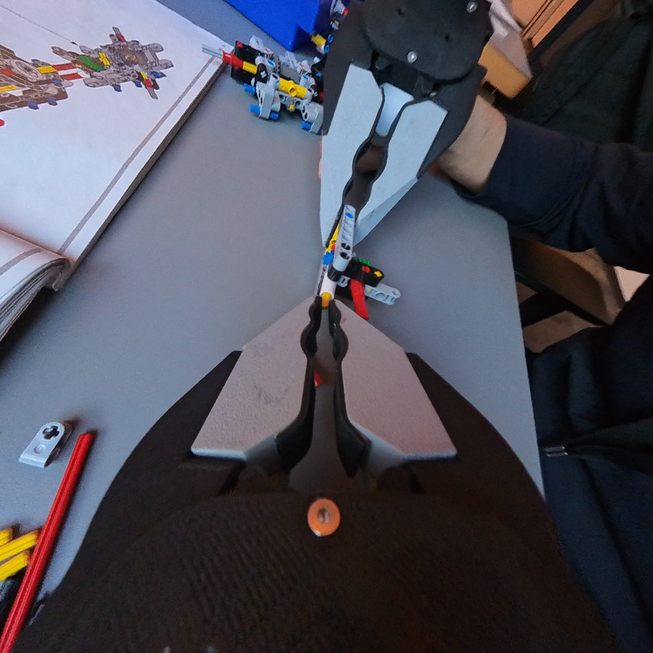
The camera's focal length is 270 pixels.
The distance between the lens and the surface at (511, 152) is 29 cm.
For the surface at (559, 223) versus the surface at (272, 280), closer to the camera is the surface at (272, 280).
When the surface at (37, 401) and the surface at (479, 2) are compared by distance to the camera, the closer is the surface at (37, 401).
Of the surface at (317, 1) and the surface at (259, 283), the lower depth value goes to the surface at (259, 283).
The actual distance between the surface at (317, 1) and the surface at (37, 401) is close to 38 cm.
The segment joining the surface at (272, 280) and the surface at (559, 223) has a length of 37 cm.
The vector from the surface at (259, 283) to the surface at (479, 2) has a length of 20 cm.
